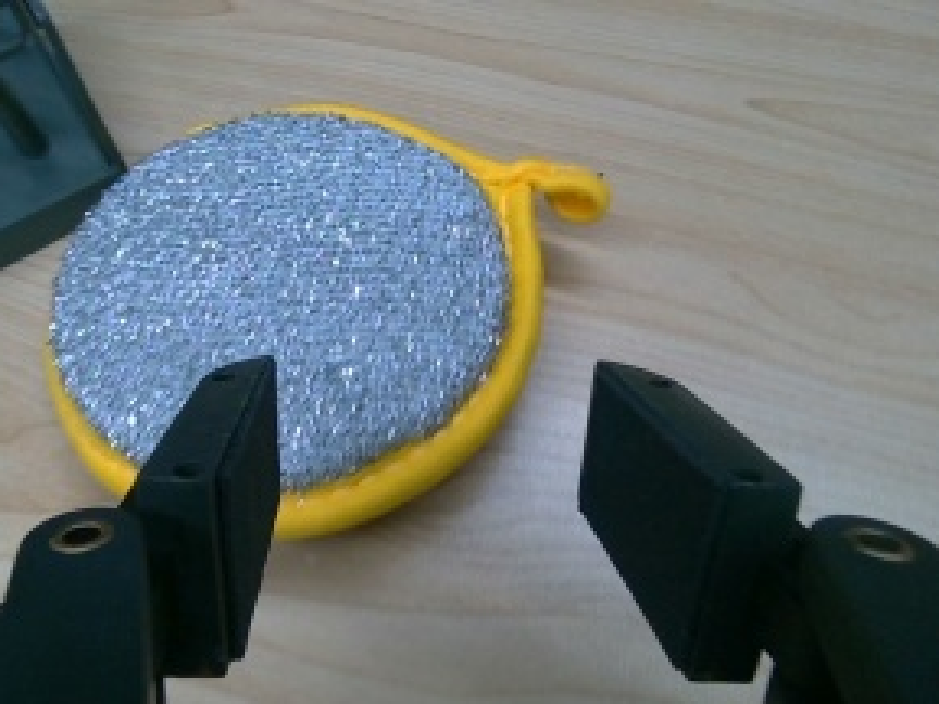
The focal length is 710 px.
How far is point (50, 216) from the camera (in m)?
0.201
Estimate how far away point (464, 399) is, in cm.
14.9
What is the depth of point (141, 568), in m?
0.064
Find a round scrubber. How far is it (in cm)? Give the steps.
Pixel: (314, 239)
Edge pixels: (67, 253), (522, 379)
Span in the image = sqrt((522 - 67)^2 + (379 - 253)^2) = 472 px
Physical span: about 11.0 cm
Depth = focal length * physical span / span in the image = 710 * 11.0 / 472 = 16.5 cm
